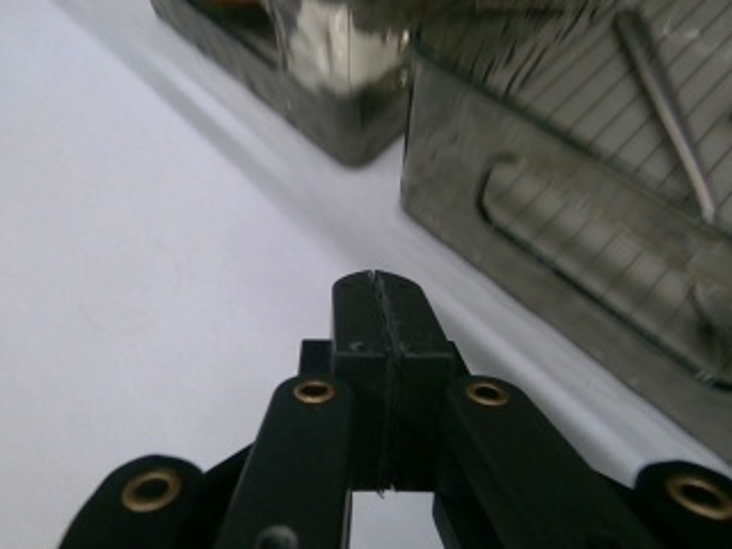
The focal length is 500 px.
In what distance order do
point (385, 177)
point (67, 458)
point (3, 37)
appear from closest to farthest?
point (67, 458) → point (385, 177) → point (3, 37)

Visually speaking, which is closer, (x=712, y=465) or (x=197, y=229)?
(x=712, y=465)

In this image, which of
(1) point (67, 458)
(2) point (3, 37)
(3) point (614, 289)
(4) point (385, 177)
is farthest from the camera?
(2) point (3, 37)

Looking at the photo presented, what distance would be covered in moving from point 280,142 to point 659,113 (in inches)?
6.24

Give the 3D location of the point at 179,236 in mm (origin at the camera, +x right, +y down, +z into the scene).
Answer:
(-74, -15, 191)

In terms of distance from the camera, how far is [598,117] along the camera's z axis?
0.706 feet

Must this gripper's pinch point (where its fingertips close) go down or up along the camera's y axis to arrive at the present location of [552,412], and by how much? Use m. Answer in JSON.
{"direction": "down", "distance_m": 0.036}

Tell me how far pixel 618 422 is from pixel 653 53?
16.6 cm

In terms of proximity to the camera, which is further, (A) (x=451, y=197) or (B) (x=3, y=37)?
(B) (x=3, y=37)

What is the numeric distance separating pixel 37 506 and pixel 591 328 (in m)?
0.183

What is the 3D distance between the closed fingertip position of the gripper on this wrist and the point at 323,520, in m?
0.066

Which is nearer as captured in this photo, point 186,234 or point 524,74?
point 186,234

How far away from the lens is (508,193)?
0.199 meters

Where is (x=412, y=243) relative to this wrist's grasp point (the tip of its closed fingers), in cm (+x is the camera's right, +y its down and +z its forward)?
(1.8, -2.0, 7.7)

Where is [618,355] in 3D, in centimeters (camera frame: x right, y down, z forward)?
(7.7, 2.5, 15.9)

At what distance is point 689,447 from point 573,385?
0.119 ft

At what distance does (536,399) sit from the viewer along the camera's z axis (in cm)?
16.6

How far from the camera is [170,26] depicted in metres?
0.241

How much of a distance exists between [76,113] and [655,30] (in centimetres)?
26.9

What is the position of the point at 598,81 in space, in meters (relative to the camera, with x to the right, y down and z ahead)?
(0.100, -0.084, 0.224)

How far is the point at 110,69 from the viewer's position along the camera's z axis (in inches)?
9.11

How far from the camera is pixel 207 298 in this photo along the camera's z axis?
7.06 inches

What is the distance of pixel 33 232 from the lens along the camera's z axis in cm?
19.2

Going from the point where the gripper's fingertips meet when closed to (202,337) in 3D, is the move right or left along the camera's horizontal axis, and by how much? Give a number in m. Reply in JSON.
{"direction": "left", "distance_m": 0.057}

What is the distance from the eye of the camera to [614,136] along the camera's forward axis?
21.1cm

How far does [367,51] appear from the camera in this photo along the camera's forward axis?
155 millimetres

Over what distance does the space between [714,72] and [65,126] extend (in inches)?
11.36
